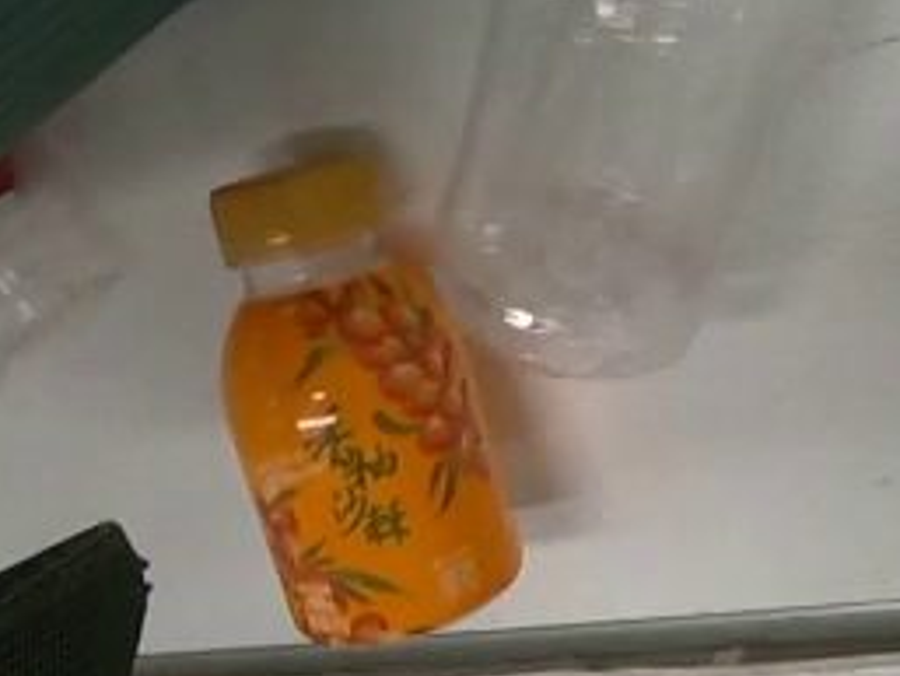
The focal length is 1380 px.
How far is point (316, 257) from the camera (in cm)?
33.3
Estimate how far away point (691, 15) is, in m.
0.30
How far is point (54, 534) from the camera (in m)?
0.49
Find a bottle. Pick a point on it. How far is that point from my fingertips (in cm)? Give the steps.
Where the fingertips would meet: pixel (545, 552), depth ≈ 14.9 cm
Bottle: pixel (348, 397), depth ≈ 33.0 cm
Forward = object depth − fingertip depth = 33.0 − 14.9 = 18.1 cm
Right of the fingertips ≈ -5.5 cm
Down from the fingertips ≈ -1.7 cm
Straight-line distance = √(forward² + right² + down²) = √(18.1² + (-5.5)² + (-1.7)²) = 19.0 cm
